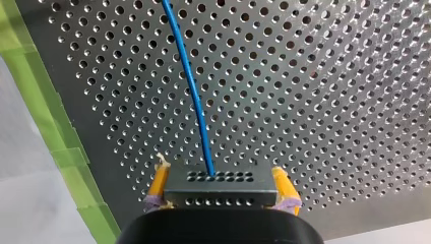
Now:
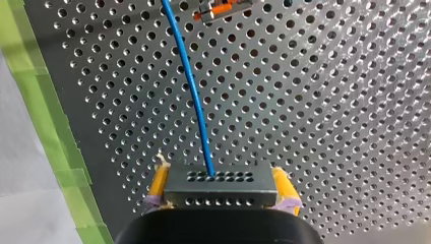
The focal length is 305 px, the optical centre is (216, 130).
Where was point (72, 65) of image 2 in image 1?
[60, 41]
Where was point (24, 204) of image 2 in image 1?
[24, 188]
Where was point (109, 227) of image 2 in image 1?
[110, 206]
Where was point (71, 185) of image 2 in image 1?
[69, 165]
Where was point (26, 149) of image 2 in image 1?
[21, 131]
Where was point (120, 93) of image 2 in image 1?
[111, 67]
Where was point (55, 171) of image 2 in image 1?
[52, 152]
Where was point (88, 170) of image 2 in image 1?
[85, 149]
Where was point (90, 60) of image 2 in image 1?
[78, 34]
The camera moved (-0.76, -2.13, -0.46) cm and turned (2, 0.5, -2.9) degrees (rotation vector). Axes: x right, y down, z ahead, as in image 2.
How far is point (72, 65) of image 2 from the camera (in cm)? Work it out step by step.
Match in image 1: (60, 41)
Lens distortion: small
With the camera's turn undone = (60, 41) rotated by (-2, -0.5, 2.9) degrees = (63, 44)
Shift in y = 44 - 65 = -21 px
Pixels from centre = 44 - 130 = -86 px
Depth = (focal length · move down - pixels from centre · move ahead) / shift = (305 · (-2.13) - (-86) · (-0.46)) / (-21) = (-649.65 - 39.56) / (-21) = -689.21 / (-21) = 32.8 cm
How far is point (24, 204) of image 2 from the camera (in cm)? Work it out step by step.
Match in image 1: (24, 188)
Lens distortion: small
With the camera's turn undone = (24, 188) rotated by (-2, -0.5, 2.9) degrees = (16, 189)
Shift in y = 189 - 204 = -15 px
Pixels from centre = 189 - 130 = 59 px
Depth = (focal length · move down - pixels from centre · move ahead) / shift = (305 · (-2.13) - 59 · (-0.46)) / (-15) = (-649.65 - (-27.14)) / (-15) = -622.51 / (-15) = 41.5 cm
